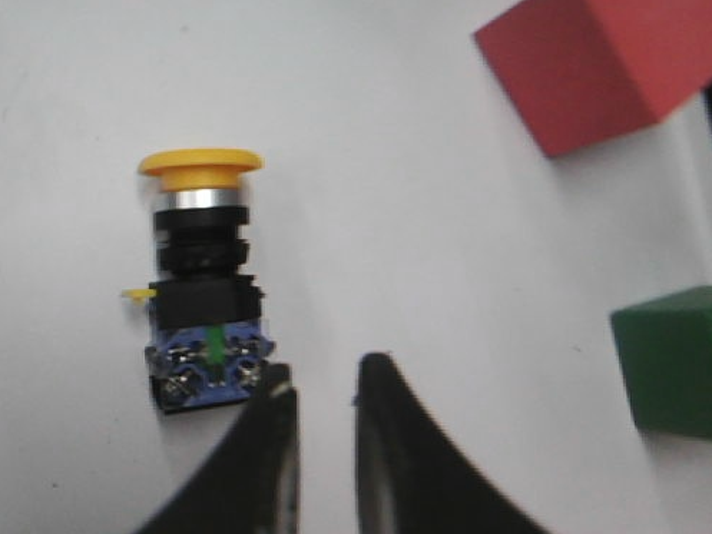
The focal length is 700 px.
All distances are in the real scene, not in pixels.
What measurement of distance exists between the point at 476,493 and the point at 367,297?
0.568 feet

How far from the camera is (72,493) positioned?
0.699 ft

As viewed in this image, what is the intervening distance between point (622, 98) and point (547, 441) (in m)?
0.13

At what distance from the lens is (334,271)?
9.67 inches

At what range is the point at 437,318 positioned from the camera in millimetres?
260

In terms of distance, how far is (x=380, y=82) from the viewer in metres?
0.26

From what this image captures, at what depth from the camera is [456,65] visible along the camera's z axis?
0.27 m

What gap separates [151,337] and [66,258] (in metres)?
0.04

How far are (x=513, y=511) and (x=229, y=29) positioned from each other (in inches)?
7.91

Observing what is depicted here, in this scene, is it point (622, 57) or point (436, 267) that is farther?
point (436, 267)

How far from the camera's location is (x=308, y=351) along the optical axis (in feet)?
0.79

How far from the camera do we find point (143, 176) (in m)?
0.22

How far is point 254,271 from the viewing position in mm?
235

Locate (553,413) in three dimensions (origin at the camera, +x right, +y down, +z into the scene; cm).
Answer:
(7.5, 5.5, 27.6)

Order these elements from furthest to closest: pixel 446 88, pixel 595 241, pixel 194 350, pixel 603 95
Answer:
1. pixel 595 241
2. pixel 446 88
3. pixel 603 95
4. pixel 194 350

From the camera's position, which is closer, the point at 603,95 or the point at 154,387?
the point at 154,387

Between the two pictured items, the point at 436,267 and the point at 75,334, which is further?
the point at 436,267

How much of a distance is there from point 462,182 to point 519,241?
3.3 centimetres

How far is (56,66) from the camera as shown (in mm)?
214

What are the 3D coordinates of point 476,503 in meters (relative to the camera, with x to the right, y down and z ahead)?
(0.012, 0.024, 0.075)

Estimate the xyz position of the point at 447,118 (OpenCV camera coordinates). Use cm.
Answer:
(3.5, -5.7, 26.4)

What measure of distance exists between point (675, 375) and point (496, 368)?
0.06 m

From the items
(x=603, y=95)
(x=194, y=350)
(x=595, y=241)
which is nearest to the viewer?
(x=194, y=350)
